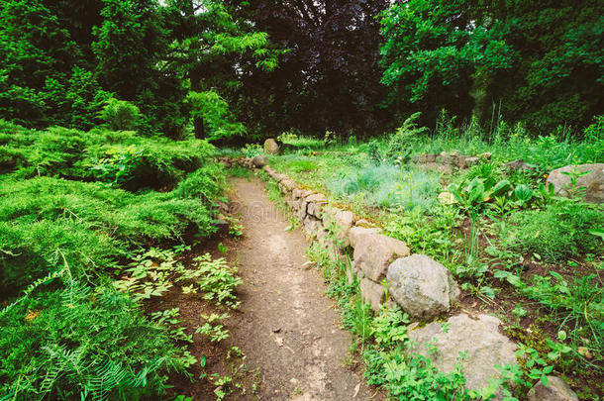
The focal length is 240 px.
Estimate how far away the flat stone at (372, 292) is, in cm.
210.2
